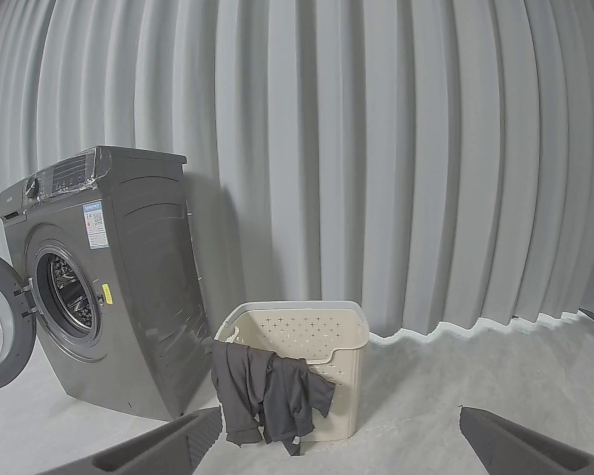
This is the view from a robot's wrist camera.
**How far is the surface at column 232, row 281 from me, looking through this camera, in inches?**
Approx. 46.0 inches

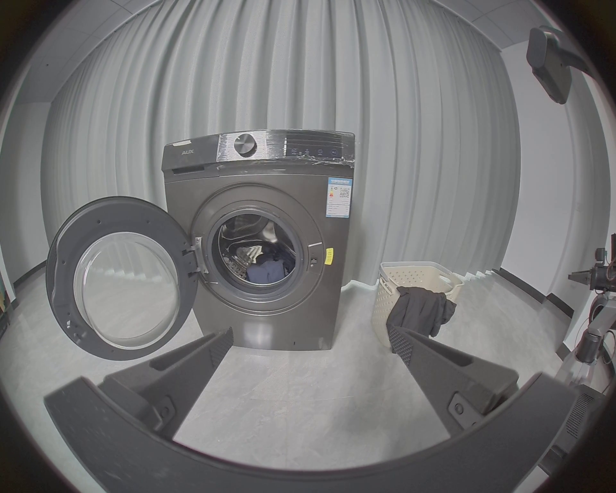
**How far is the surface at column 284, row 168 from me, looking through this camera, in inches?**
Approx. 16.5 inches

